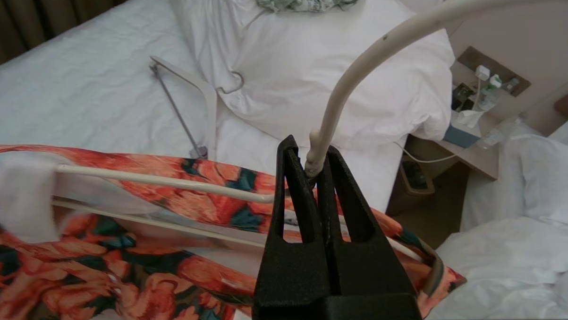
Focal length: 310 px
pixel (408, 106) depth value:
100cm
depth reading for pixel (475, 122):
136cm
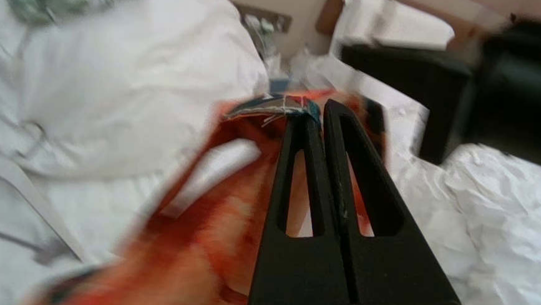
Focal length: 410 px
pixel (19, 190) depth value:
81cm
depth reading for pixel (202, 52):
110cm
